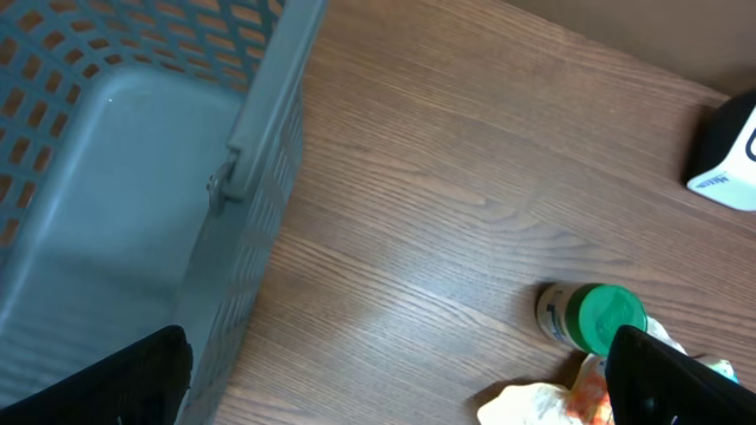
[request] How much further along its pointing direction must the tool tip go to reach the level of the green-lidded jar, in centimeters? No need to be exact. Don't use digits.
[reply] Twenty centimetres.
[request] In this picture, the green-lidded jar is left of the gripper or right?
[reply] Right.
